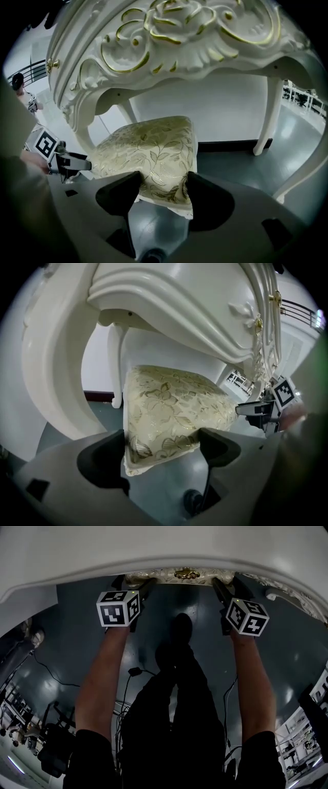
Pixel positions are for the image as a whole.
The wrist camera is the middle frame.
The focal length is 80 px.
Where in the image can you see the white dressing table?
[169, 304]

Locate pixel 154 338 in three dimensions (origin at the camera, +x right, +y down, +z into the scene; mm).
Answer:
(-53, -308, 385)

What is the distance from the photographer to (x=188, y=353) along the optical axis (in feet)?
1.620

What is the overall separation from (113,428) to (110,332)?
0.525 meters

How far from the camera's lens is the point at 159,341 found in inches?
15.90

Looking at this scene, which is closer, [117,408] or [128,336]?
[128,336]

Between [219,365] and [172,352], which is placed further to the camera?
[219,365]

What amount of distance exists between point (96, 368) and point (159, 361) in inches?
16.24

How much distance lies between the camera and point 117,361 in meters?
0.337

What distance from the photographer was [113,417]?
0.481 m

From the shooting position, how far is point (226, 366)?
0.604m

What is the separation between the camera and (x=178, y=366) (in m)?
0.542

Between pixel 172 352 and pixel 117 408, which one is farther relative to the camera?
pixel 117 408

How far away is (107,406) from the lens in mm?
524

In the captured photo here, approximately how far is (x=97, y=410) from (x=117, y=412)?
16.5cm

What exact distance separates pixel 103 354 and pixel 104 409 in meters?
0.396

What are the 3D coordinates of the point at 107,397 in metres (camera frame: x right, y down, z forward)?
(-0.439, 0.033, 0.529)

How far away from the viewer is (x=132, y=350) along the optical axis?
397 millimetres
